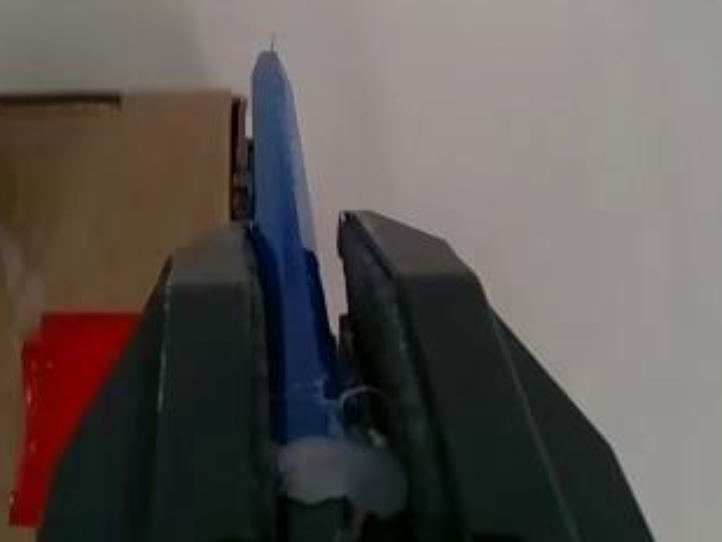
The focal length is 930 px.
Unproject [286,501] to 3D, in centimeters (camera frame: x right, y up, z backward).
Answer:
(-0.5, -1.5, -6.3)

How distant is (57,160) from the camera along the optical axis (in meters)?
0.210

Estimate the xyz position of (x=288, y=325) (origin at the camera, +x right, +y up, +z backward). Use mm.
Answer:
(-6, -5, -77)

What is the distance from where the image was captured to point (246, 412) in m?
0.063

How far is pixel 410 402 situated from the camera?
0.224 feet

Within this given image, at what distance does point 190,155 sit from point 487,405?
159 millimetres

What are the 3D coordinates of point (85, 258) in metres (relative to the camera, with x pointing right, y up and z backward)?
(-0.063, 0.003, -0.205)

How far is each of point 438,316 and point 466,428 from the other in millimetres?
11

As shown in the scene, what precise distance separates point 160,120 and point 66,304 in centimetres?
4.9

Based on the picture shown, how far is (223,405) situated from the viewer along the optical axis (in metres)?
0.063

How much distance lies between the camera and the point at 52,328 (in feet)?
0.656

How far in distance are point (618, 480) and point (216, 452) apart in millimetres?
27

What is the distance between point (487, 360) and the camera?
70mm

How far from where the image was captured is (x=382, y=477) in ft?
0.213

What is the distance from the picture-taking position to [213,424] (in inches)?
2.44

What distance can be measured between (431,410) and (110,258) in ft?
0.503

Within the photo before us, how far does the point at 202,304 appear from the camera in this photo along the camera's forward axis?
0.072 metres
